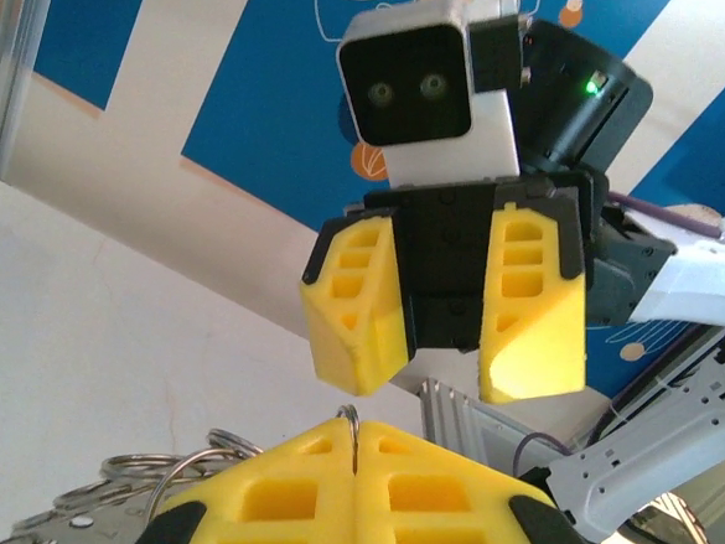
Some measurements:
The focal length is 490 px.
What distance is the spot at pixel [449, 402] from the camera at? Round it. About 0.78 m
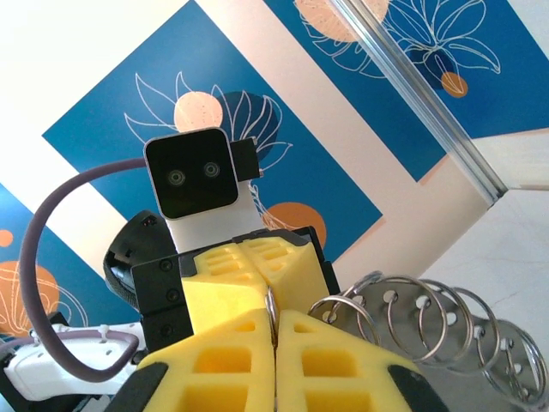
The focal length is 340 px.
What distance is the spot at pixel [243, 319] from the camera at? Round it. About 0.08 m
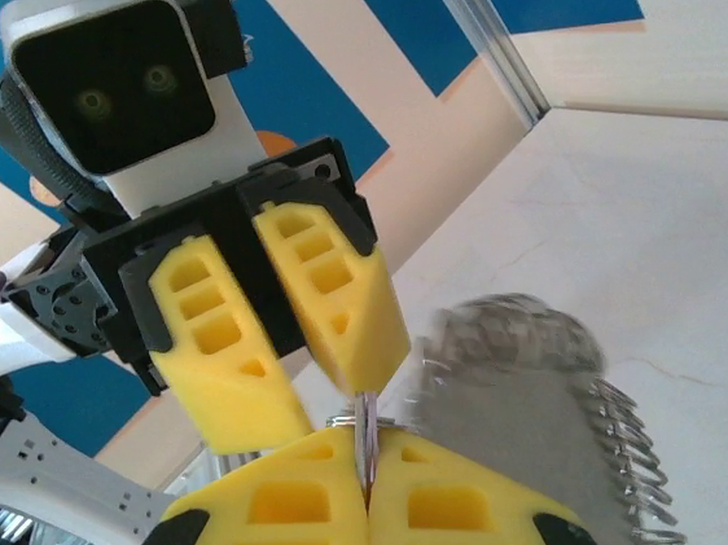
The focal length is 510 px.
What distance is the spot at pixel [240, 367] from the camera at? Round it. About 0.11 m
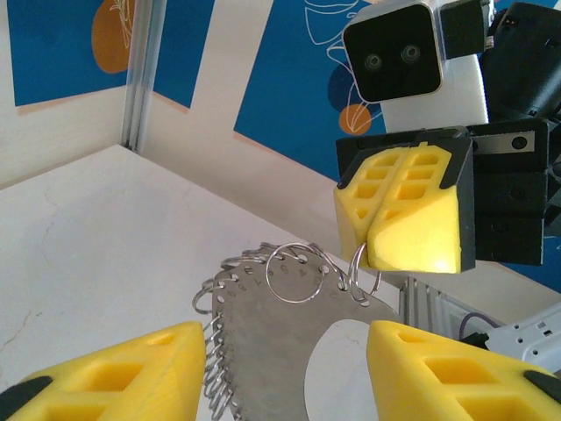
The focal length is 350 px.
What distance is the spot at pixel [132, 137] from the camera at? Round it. About 0.82 m
